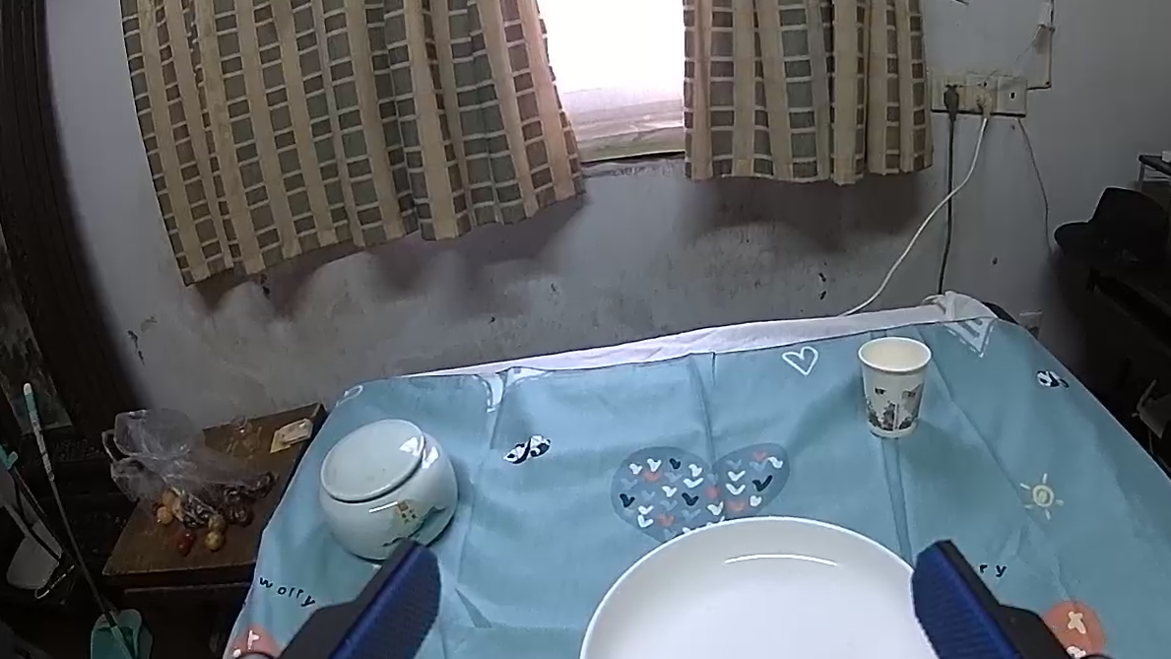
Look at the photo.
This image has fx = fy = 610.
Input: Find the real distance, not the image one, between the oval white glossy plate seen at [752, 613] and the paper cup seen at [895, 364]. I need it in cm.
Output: 27.0 centimeters
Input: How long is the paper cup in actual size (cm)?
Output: 10.0 centimeters
